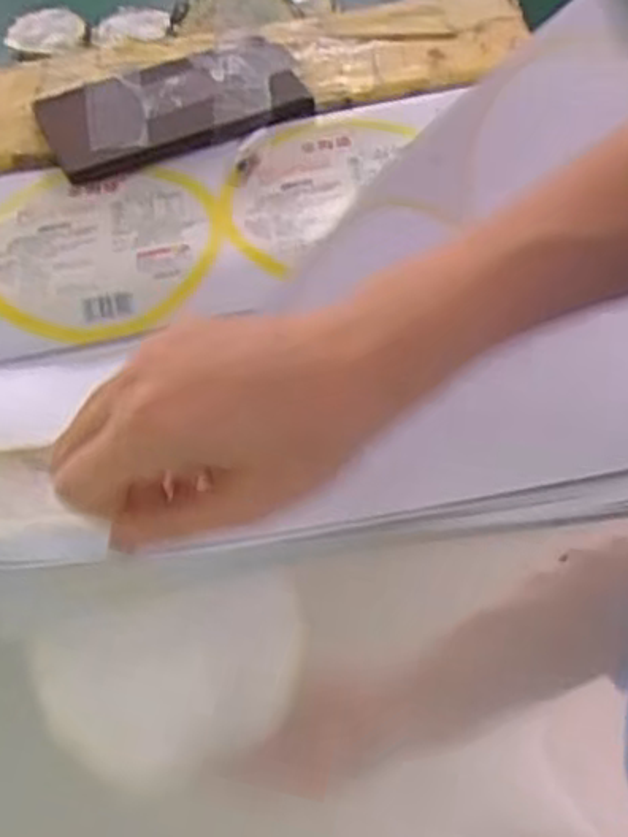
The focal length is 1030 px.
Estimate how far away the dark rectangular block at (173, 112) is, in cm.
72.9
